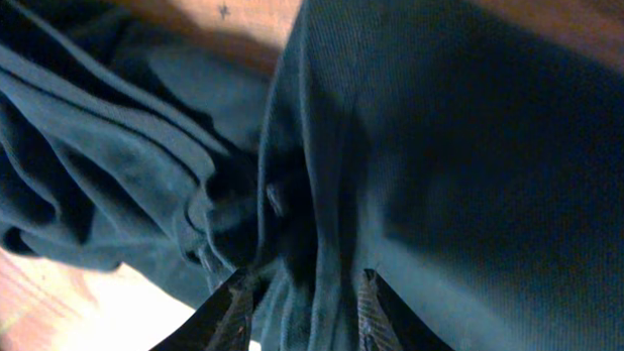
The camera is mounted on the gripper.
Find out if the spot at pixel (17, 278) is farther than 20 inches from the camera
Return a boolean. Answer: false
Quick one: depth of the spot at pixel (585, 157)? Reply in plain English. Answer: Looks like 4.4 inches.
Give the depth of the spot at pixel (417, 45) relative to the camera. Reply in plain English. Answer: Estimated at 4.6 inches.
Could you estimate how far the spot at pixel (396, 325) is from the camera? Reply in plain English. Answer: That's 2.5 inches.
